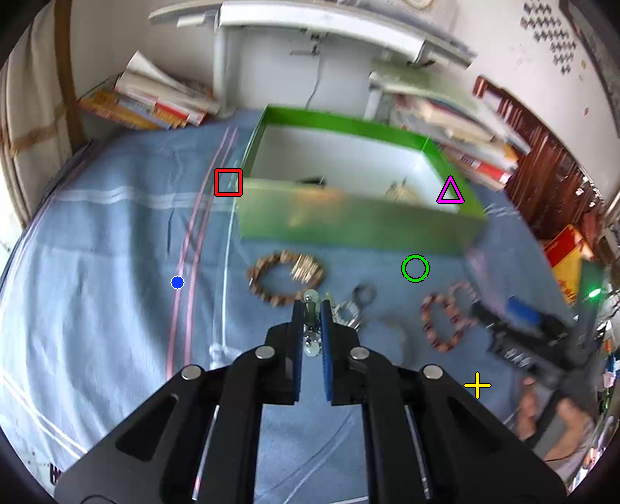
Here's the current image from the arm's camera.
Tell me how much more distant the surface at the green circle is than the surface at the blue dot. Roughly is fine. 0.06 m
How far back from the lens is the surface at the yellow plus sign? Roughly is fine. 0.17 m
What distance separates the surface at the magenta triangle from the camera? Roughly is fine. 0.30 m
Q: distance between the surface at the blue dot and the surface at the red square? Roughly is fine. 0.15 m
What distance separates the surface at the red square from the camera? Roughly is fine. 0.30 m
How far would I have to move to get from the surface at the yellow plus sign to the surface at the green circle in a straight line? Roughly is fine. 0.15 m
